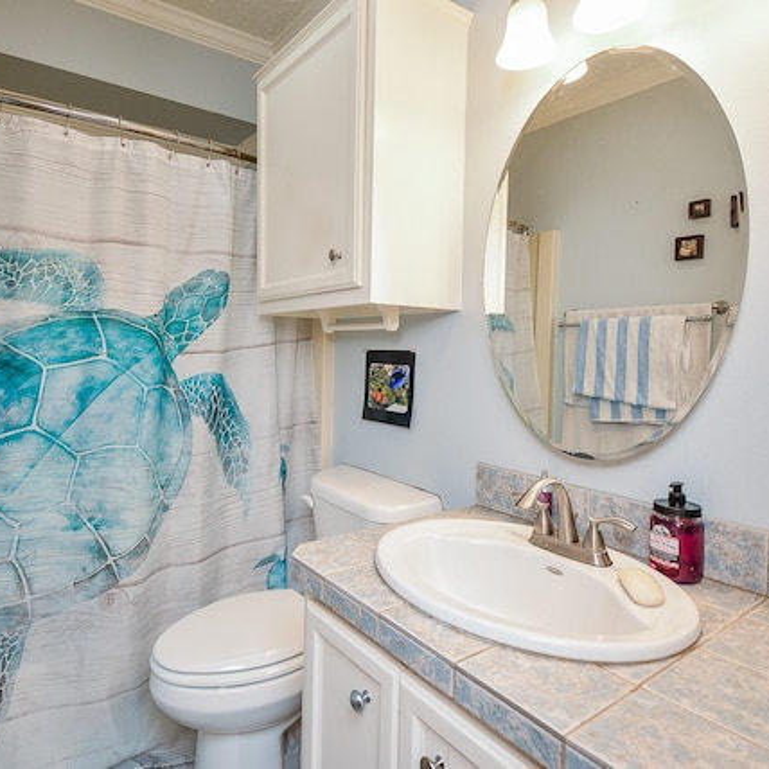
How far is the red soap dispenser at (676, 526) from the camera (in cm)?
85.9
